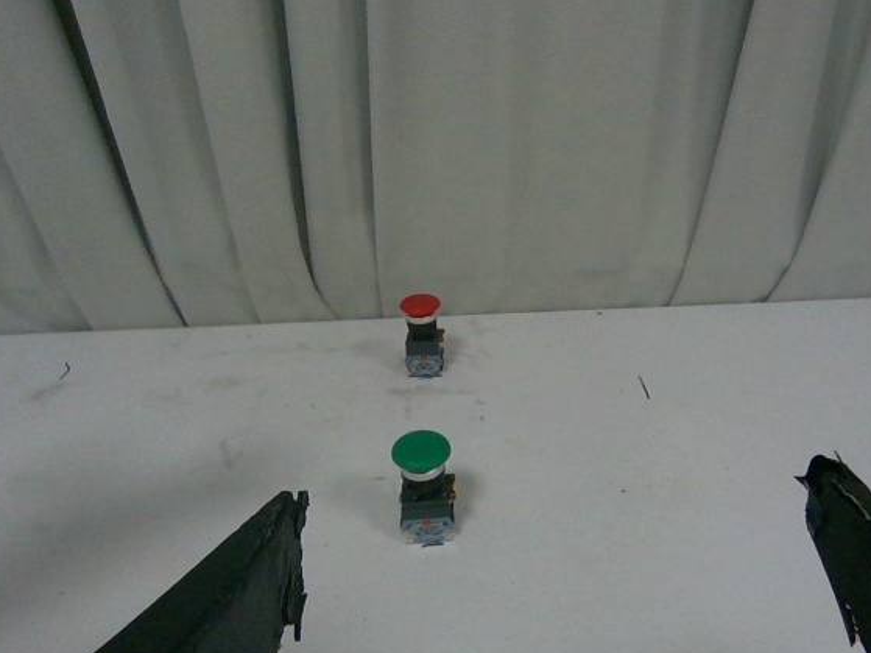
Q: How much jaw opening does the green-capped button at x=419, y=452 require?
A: 3.8cm
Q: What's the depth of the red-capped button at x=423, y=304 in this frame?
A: 58.2cm
